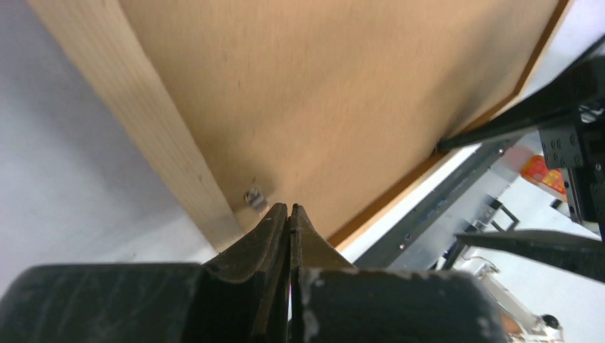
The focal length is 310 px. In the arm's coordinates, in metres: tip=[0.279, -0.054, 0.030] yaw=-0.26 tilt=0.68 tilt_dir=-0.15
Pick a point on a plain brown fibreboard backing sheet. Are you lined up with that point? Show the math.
Plain brown fibreboard backing sheet: at (320, 88)
Where the gripper would land if it went straight down: (269, 188)
Error right in the picture ≈ 0.034 m
Error up in the picture ≈ 0.043 m
Picture right, in the arm's axes = (cos(yaw), sin(yaw)) = (cos(-0.26), sin(-0.26)) = (0.966, -0.257)
Picture up, in the arm's axes = (-sin(yaw), cos(yaw)) = (0.257, 0.966)
Move = error right × picture right + error up × picture up = 0.034 × (0.966, -0.257) + 0.043 × (0.257, 0.966) = (0.044, 0.033) m
Target = tip + move = (0.279, -0.054) + (0.044, 0.033) = (0.323, -0.021) m
Distance to move = √(0.044² + 0.033²) = 0.055 m
Lined up (within 0.02 m)? 0.055 ≥ 0.02, so no
